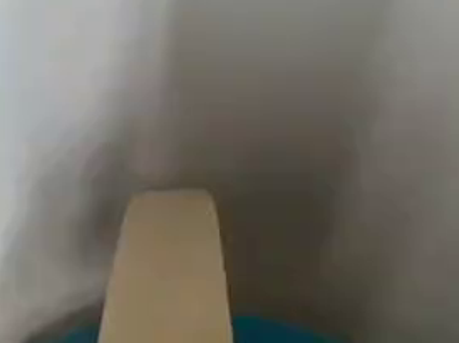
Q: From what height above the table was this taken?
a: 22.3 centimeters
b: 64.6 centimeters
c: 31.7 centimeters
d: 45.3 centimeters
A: a
